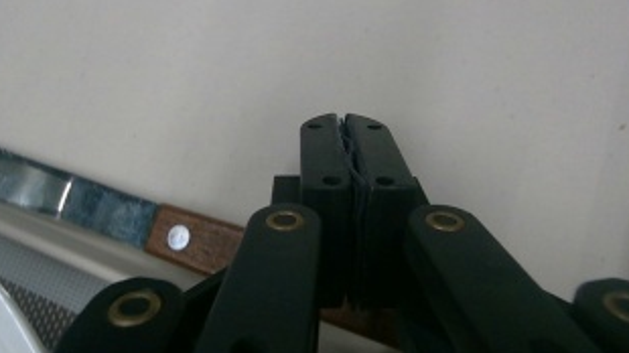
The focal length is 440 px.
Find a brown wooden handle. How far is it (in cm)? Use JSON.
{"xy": [207, 254], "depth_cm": 10.5}
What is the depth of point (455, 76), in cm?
11.5
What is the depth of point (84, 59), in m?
0.138
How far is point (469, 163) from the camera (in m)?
0.109
